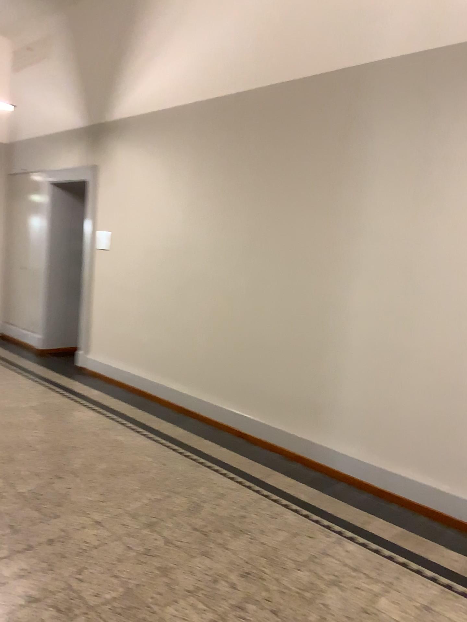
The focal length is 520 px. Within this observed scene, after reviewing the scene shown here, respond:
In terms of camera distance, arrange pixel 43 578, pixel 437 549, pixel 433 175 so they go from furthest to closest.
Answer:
pixel 433 175
pixel 437 549
pixel 43 578

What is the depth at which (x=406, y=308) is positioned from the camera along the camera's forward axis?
3.51 metres

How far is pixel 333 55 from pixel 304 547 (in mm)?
3416

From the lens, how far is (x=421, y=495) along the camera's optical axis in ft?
11.3

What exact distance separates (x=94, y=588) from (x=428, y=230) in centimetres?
282

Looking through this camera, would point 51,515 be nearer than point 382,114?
Yes

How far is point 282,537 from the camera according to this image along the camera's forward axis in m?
2.94

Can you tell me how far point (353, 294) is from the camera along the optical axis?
12.5 feet

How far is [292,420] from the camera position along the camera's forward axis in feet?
13.9

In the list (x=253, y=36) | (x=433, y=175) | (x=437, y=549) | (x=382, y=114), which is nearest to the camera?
(x=437, y=549)

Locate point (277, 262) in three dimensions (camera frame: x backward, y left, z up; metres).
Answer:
(-4.34, -0.38, 0.35)

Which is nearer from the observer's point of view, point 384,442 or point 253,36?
point 384,442

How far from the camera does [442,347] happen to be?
333cm

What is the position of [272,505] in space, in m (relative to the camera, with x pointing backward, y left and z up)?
(-3.29, -0.25, -1.28)

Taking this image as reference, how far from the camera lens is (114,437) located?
422cm

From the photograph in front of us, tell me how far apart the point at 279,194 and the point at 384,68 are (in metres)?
1.21

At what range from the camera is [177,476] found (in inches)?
142

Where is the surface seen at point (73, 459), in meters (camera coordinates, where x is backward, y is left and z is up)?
(-3.74, 1.15, -1.12)

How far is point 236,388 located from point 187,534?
1909 millimetres

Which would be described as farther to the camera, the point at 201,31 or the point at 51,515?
the point at 201,31

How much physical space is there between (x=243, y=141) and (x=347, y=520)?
3.20 meters

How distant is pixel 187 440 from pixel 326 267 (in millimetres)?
1829

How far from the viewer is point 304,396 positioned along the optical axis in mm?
4145
